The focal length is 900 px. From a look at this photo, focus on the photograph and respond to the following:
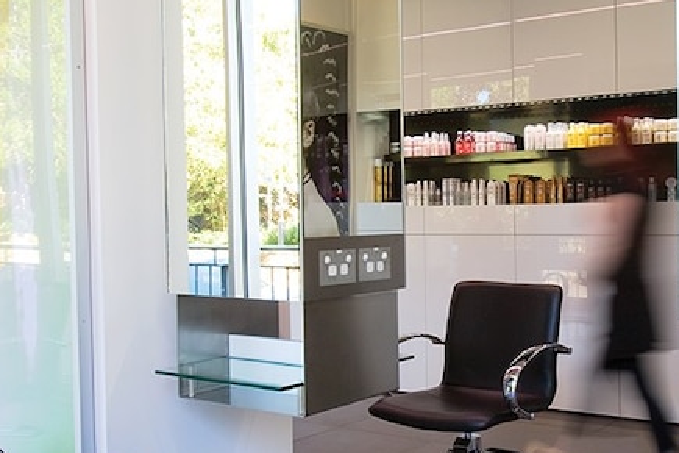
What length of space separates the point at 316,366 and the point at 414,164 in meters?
4.03

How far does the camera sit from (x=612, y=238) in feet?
15.8

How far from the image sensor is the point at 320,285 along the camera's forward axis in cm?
254

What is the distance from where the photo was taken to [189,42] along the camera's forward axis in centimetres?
282

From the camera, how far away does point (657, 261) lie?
5.01m

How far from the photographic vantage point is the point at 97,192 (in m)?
2.61

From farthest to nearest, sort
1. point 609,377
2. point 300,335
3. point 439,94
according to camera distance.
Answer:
1. point 439,94
2. point 609,377
3. point 300,335

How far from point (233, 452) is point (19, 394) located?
68 cm

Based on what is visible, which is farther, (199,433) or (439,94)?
(439,94)

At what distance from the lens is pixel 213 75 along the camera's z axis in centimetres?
282

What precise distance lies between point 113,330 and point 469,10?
13.7ft

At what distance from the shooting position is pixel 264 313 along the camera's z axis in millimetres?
2919

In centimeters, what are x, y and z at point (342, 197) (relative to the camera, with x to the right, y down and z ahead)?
(1, -8, 267)

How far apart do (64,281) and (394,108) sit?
111cm

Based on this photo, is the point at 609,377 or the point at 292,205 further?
the point at 609,377

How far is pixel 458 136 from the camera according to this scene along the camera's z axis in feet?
20.6

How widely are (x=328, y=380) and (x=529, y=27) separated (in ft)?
12.5

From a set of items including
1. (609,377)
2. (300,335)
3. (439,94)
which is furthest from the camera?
(439,94)

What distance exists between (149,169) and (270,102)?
0.42 m

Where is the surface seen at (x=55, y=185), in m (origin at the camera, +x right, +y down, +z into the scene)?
(-0.81, -0.12, 2.66)

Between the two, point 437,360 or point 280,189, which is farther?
point 437,360

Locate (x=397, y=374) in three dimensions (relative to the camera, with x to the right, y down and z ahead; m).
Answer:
(0.19, 0.48, 2.93)

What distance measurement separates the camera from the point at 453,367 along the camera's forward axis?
3.68 m
